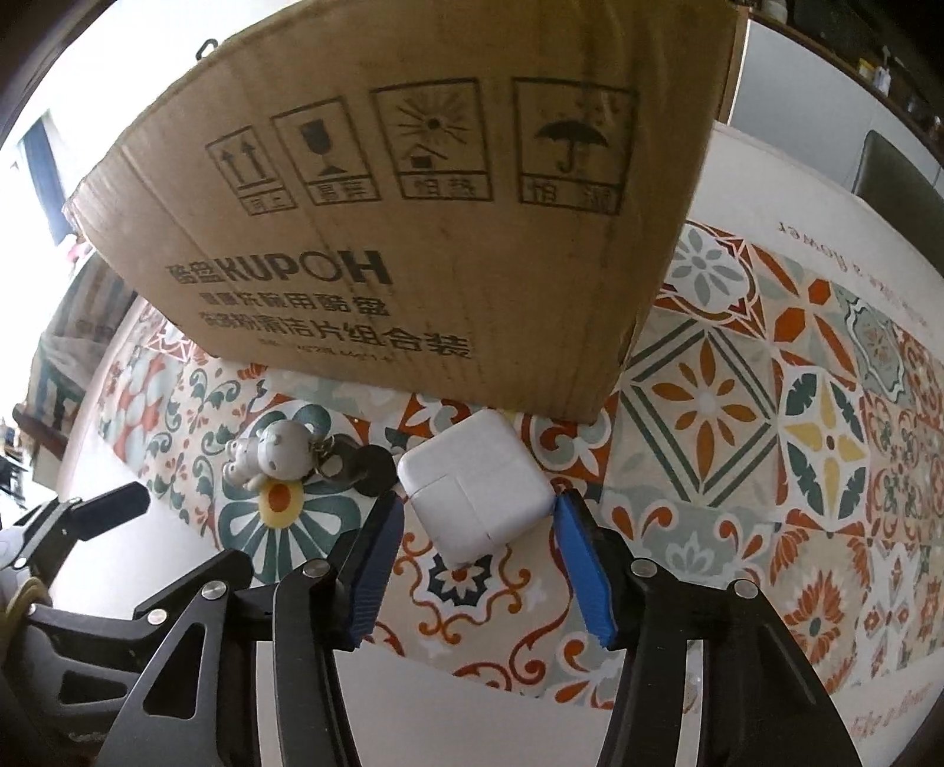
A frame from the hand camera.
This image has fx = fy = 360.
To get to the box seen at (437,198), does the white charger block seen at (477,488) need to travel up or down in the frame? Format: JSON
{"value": "up"}
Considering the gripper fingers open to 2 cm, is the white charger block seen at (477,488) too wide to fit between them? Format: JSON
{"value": true}
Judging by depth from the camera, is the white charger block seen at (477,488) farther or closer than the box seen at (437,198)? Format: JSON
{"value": "farther"}
